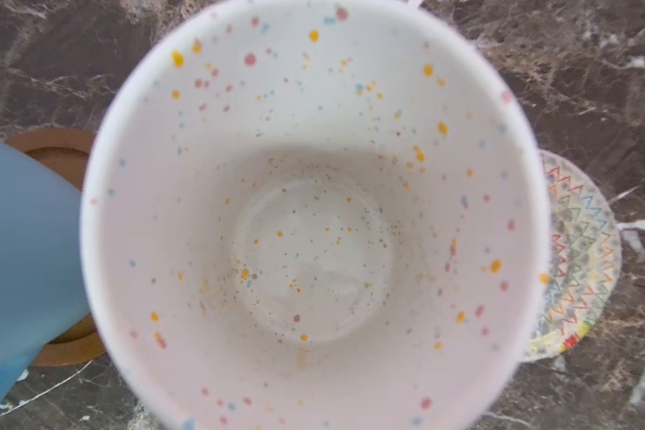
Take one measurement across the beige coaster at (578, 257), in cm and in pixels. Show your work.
True size ~ 8.7 cm
Edges: (569, 348), (585, 173)
Size in the image = sqrt((585 - 569)**2 + (348 - 173)**2) = 176 px
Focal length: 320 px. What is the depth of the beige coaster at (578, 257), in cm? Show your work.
Distance = focal length * true size / size in the image = 320 * 8.7 / 176 = 15.8 cm
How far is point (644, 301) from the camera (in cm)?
17.4
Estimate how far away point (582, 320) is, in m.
0.165
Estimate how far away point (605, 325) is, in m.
0.172
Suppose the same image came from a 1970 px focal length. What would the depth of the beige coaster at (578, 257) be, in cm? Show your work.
Distance = focal length * true size / size in the image = 1970 * 8.7 / 176 = 97.4 cm
